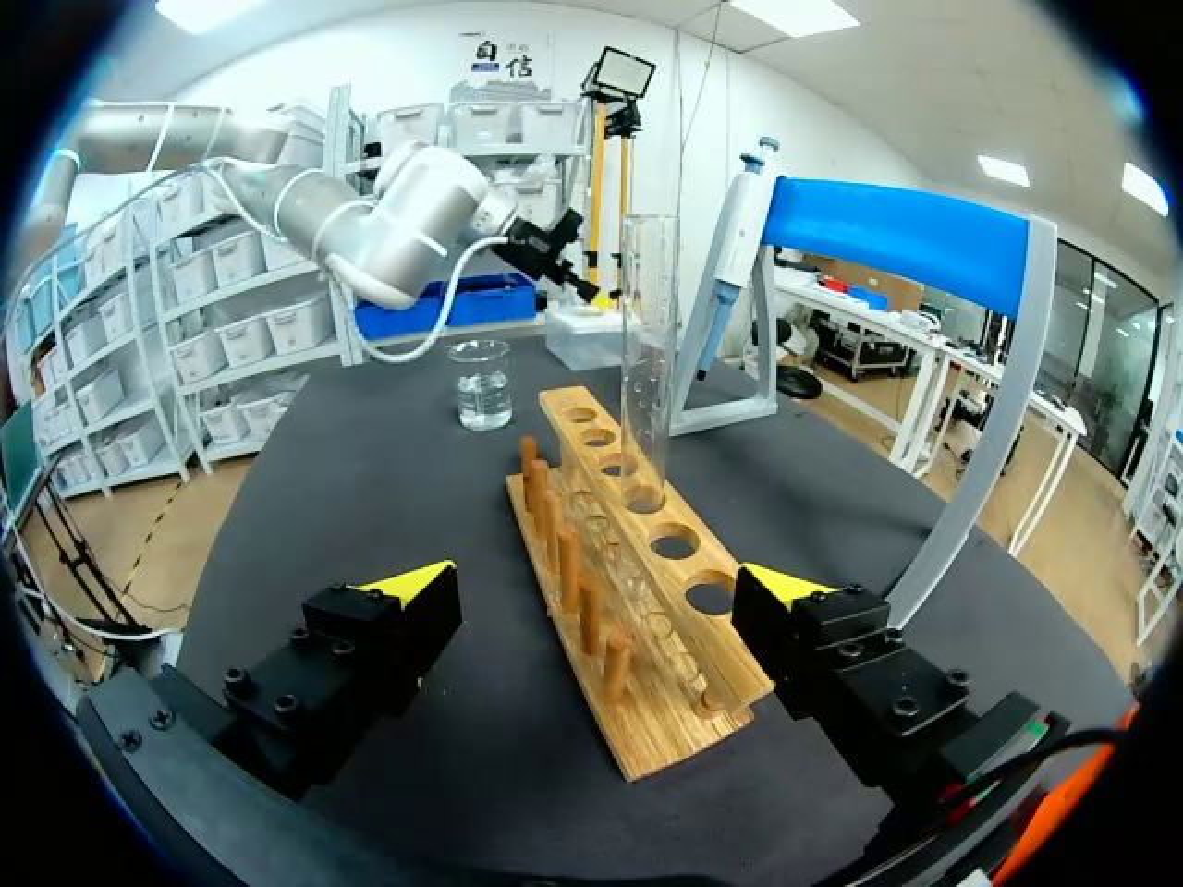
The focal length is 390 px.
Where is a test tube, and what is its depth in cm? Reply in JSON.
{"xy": [651, 235], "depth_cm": 11.3}
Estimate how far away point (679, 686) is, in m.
0.160
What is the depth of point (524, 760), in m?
0.133
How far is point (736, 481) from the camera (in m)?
0.333
